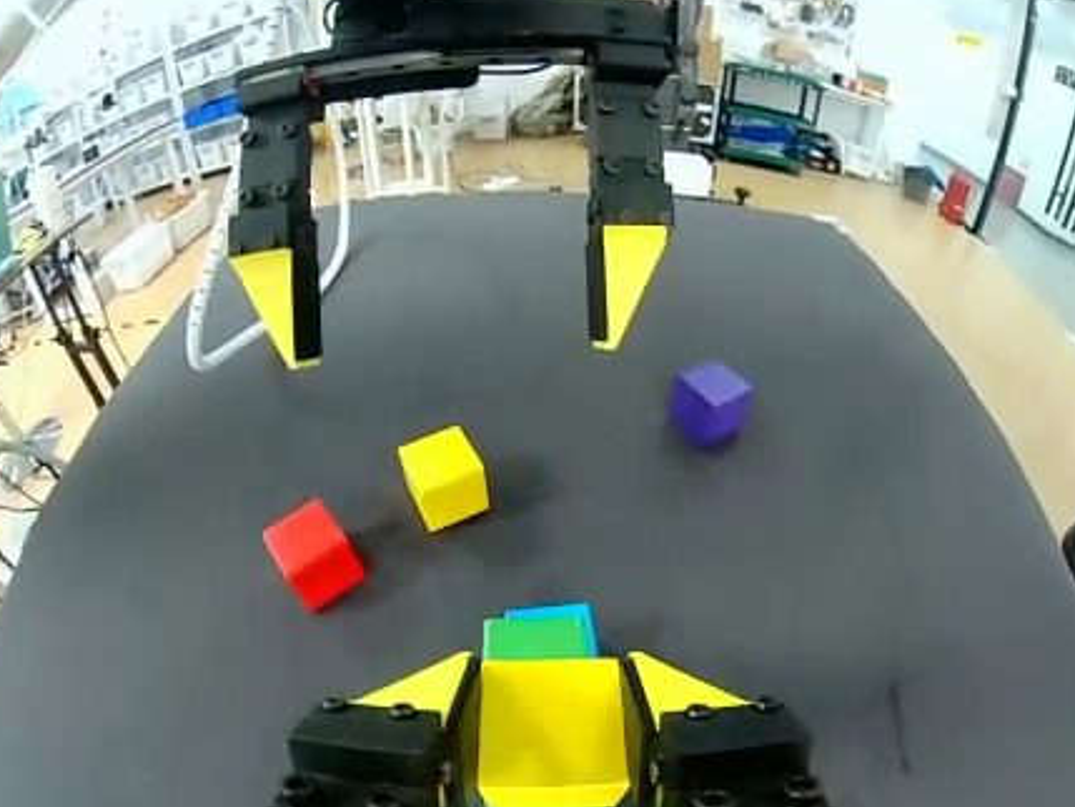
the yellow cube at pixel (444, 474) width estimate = 3.2 cm
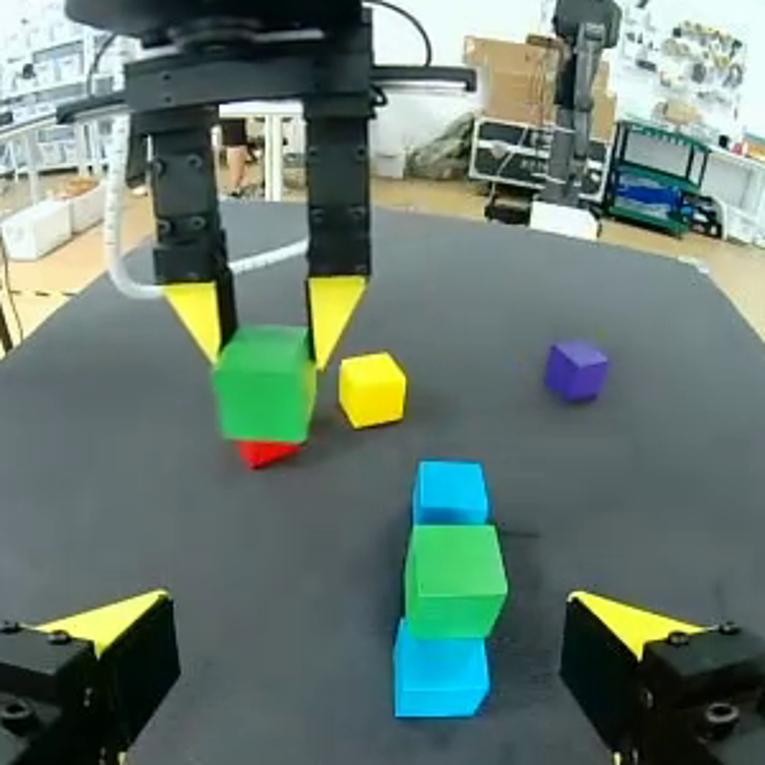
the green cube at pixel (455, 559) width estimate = 3.2 cm
